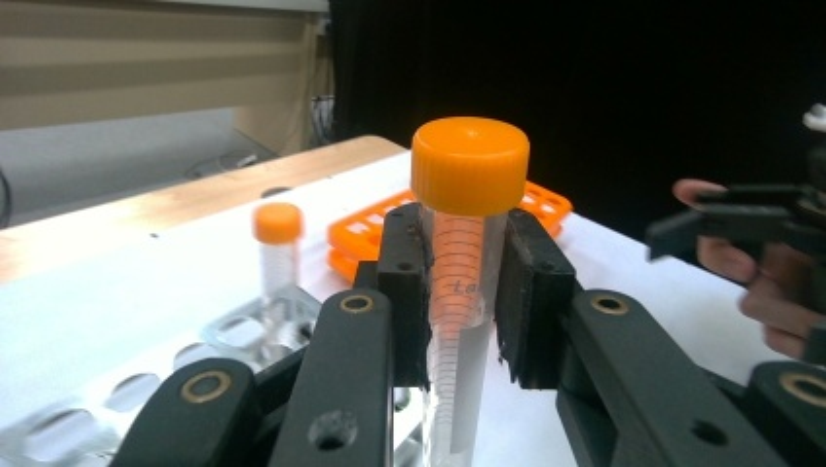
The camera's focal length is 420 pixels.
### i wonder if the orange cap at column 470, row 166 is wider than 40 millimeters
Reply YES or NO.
NO

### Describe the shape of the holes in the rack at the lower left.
The holes are round, looking like ovals from this angle.

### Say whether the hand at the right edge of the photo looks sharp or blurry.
Blurry

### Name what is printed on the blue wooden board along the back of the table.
The wooden surface is light brown, not blue, and no print is visible on it.

